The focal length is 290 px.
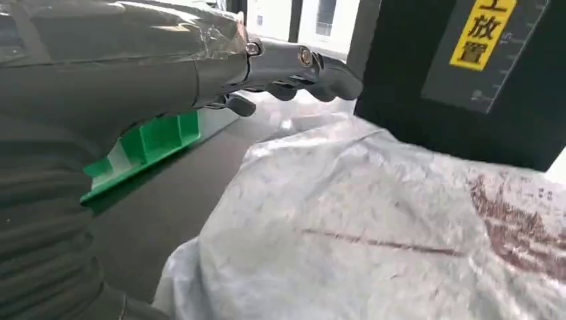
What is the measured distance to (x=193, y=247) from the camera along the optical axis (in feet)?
0.62

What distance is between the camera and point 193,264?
0.18 metres

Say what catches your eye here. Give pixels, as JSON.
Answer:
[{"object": "crinkled parcel", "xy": [374, 227]}]

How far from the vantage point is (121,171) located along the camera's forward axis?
0.806 feet

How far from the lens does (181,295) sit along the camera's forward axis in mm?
164

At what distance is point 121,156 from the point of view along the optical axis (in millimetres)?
249

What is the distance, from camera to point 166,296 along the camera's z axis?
16.5 centimetres
